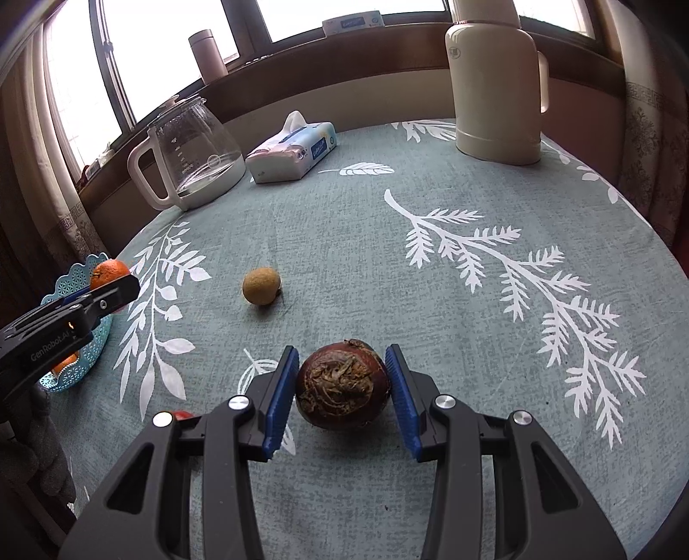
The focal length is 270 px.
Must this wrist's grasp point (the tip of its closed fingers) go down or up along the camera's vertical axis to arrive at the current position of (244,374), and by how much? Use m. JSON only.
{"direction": "down", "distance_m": 0.020}

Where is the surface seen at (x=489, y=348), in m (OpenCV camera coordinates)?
(0.078, 0.034, 0.123)

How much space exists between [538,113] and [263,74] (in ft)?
1.760

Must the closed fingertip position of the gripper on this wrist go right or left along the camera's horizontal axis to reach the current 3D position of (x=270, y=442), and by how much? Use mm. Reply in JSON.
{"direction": "left", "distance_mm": 22}

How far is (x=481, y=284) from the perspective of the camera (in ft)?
0.495

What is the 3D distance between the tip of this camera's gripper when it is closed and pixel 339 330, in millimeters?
30

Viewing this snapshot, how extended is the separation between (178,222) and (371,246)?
352mm

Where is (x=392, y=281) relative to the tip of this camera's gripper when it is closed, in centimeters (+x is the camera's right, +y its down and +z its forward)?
(3.2, -3.9, 4.4)

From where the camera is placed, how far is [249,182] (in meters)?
0.398

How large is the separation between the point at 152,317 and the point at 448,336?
265mm

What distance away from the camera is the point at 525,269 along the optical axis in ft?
0.485

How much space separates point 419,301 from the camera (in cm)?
15.6

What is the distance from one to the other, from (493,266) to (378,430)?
0.414 feet

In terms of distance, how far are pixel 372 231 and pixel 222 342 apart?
0.145m

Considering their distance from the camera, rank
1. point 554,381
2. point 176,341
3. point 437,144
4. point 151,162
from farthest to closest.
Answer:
point 151,162 → point 437,144 → point 176,341 → point 554,381

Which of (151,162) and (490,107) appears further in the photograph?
(151,162)

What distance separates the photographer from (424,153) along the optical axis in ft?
0.999

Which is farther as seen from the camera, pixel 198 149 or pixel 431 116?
pixel 431 116

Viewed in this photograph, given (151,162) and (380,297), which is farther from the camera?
(151,162)

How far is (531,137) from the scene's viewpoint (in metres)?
0.227

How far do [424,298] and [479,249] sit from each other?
6.0cm

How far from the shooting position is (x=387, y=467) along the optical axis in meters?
0.097

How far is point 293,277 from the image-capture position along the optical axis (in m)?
0.202

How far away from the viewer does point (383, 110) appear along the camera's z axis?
0.474 meters

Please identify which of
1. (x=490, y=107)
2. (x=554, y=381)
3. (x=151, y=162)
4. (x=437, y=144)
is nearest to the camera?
(x=554, y=381)

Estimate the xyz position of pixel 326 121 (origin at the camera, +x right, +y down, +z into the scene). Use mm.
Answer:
(-36, -359, 504)

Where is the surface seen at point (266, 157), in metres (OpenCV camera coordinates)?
(-0.106, -0.179, 0.330)
